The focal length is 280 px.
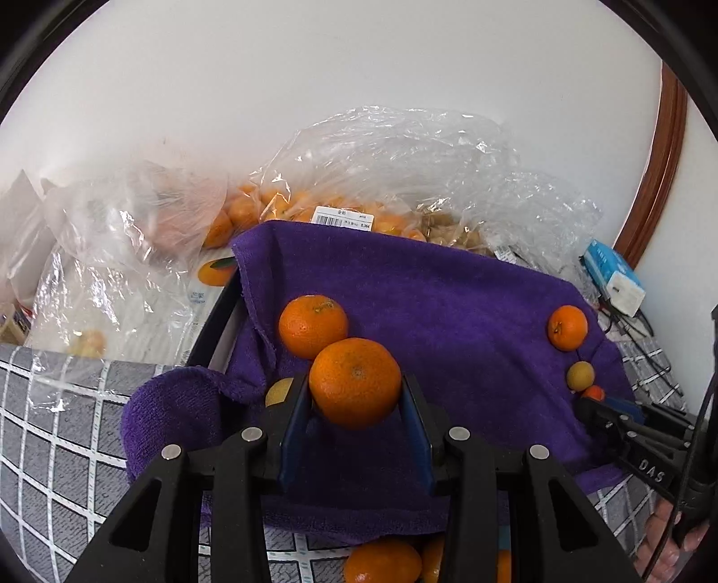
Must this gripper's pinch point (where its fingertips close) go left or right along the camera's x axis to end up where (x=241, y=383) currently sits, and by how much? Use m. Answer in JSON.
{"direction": "left", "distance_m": 0.057}

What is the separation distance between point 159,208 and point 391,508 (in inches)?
10.26

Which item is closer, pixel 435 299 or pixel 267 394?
pixel 267 394

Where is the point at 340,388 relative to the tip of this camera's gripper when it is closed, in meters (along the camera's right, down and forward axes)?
(-0.005, -0.006, -0.030)

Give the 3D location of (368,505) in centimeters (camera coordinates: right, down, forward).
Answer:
(0.6, 9.2, 10.7)

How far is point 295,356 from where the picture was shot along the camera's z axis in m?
0.158

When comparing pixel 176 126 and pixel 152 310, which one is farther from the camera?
pixel 176 126

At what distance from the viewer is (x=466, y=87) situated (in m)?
0.237

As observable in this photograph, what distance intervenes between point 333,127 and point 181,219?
0.163 metres

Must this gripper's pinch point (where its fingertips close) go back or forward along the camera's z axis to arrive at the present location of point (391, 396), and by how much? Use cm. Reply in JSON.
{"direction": "back", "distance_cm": 2.6}

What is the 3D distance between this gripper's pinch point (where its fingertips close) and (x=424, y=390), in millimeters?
53

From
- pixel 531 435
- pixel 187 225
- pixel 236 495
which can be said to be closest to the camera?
pixel 236 495

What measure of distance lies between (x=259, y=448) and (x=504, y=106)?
0.423 m

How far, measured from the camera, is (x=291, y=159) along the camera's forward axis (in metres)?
0.238

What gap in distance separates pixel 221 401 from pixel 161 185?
0.670 ft

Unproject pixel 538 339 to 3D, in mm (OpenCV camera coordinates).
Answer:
(167, 26, 210)

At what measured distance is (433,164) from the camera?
0.272 m

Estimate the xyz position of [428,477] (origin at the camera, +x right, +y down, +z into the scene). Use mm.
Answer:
(21, 48, 67)

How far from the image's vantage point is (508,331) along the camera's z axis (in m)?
0.211

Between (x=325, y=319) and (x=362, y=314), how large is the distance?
0.161ft

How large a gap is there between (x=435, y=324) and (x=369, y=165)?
17.9 cm

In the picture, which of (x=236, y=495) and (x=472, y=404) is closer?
(x=236, y=495)

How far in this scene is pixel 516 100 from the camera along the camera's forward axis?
9.44 inches

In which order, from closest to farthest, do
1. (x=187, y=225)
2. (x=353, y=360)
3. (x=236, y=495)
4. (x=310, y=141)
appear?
(x=236, y=495) < (x=353, y=360) < (x=187, y=225) < (x=310, y=141)

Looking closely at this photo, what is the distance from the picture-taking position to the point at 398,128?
22.2 cm

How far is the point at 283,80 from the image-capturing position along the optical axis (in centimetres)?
22.4

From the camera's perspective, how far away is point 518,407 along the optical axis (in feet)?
0.514
